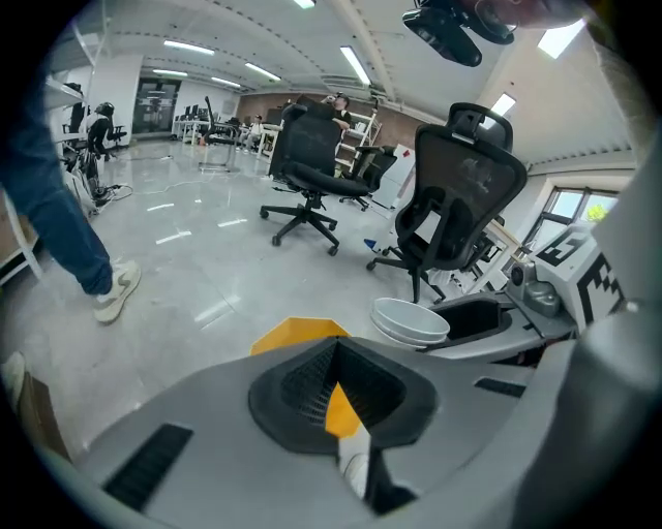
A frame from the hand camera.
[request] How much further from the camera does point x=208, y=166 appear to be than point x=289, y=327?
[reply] 139.3 cm.
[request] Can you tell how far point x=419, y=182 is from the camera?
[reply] 70.8 cm.
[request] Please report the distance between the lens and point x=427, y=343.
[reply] 10.5 cm.
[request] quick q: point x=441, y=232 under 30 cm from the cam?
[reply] No.
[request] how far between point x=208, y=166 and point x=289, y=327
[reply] 267.5 cm.
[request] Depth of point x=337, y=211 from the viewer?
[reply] 192.6 cm.
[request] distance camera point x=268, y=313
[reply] 56.9 cm.
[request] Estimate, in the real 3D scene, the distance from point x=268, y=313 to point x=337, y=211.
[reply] 163.1 cm.
